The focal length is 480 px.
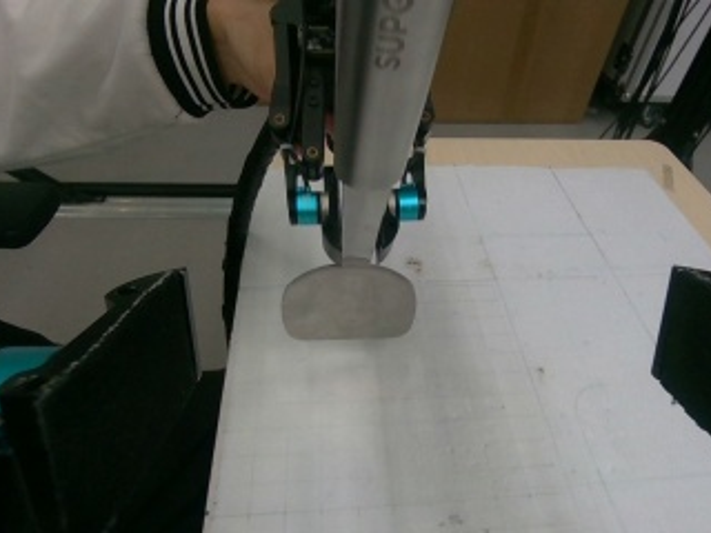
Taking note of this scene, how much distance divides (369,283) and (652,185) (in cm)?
47.8

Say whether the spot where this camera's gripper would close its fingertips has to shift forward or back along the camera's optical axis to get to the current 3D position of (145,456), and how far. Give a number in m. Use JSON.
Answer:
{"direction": "back", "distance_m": 0.037}

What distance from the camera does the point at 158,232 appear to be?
1451 millimetres

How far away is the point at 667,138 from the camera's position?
53.67 inches

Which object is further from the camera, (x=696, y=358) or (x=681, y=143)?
(x=681, y=143)

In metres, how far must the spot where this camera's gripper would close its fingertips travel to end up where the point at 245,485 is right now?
0.275

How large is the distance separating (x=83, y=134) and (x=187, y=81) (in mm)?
94

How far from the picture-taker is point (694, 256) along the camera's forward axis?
50.7cm

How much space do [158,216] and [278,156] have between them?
1002 mm

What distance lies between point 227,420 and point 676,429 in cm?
34.5

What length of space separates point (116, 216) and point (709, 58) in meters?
1.707

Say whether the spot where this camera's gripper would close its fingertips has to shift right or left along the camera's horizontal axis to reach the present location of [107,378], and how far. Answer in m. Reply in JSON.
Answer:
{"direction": "left", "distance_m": 0.047}

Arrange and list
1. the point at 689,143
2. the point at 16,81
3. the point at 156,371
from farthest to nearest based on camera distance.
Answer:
the point at 689,143, the point at 16,81, the point at 156,371

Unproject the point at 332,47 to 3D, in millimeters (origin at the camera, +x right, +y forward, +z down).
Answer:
(-11, 231, -105)

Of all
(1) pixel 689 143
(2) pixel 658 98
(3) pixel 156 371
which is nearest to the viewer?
(3) pixel 156 371

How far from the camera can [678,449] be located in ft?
1.159

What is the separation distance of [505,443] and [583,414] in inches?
2.82

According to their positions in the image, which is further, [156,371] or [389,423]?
[389,423]

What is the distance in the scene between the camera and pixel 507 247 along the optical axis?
19.97 inches

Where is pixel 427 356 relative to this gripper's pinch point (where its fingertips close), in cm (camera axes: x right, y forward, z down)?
(4.9, 29.6, 7.0)

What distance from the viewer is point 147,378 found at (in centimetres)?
7.7

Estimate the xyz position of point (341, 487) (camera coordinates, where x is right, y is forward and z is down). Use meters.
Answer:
(-0.010, 0.330, 0.151)

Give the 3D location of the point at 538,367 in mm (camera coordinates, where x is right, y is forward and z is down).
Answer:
(155, 402, 85)

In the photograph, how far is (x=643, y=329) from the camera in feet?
1.422

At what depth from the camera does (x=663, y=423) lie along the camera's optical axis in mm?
369

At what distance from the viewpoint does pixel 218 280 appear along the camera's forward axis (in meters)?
1.325

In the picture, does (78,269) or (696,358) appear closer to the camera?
(696,358)
